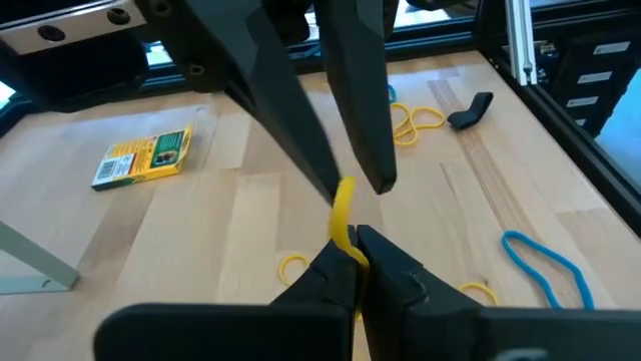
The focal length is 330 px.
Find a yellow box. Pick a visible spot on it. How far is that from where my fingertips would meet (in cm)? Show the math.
Where the fingertips would meet: pixel (353, 240), depth ≈ 11.0 cm
Yellow box: pixel (143, 159), depth ≈ 37.8 cm
Ahead = object depth − fingertip depth = 37.8 − 11.0 = 26.8 cm
Right of the fingertips ≈ -22.1 cm
Down from the fingertips ≈ -4.7 cm
Total distance = √(ahead² + right² + down²) = √(26.8² + (-22.1)² + (-4.7)²) = 35.1 cm
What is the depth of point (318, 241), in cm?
28.0
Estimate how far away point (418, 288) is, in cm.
6.4
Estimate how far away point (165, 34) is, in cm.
9.4
